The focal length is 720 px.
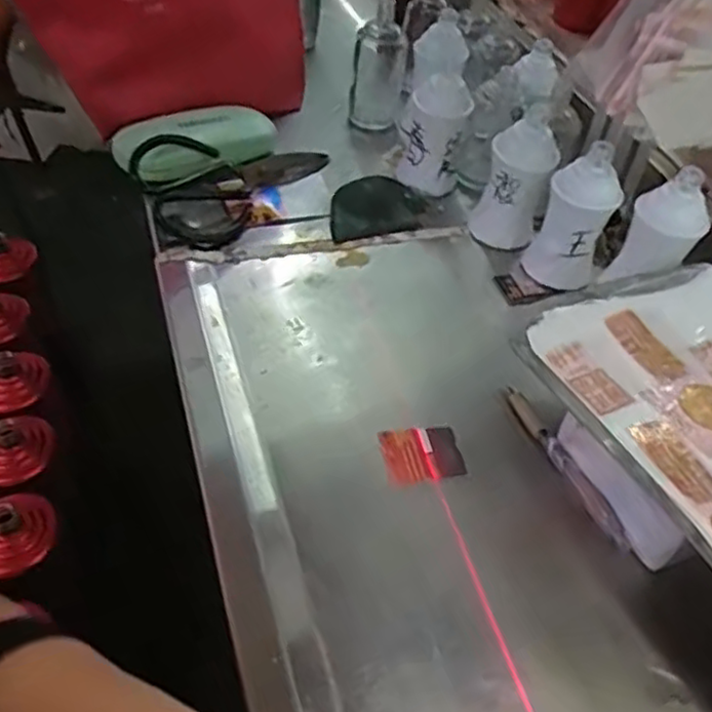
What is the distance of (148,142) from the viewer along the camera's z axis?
1.941 feet

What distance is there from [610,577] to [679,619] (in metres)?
0.042

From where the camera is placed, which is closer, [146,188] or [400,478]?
[400,478]

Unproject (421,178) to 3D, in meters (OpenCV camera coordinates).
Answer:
(0.061, -0.168, 0.676)

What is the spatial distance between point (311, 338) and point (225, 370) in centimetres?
7.2

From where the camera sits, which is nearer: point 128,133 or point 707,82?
point 707,82

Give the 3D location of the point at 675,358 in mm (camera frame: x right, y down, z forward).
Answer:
(217, 2, 487)

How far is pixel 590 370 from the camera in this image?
0.464 meters

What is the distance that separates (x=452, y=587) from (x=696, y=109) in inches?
13.86

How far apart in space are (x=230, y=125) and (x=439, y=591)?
459mm

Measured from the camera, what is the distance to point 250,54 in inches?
31.54

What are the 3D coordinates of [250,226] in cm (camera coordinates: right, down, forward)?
(-9.1, -11.2, 62.0)

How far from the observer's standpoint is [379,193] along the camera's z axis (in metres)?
0.639

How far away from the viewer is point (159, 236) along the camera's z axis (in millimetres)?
578

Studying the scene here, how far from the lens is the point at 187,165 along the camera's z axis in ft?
2.010

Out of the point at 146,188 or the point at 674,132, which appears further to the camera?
the point at 146,188

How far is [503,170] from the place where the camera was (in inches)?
23.54

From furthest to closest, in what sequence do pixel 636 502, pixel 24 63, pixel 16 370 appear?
pixel 24 63 > pixel 16 370 > pixel 636 502

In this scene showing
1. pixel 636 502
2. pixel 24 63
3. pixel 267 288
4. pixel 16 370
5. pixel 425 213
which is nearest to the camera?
pixel 636 502

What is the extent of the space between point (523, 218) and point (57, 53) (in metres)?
0.469

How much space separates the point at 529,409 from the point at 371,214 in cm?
23.3

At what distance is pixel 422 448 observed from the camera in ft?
1.552

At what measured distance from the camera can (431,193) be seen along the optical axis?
2.246 ft
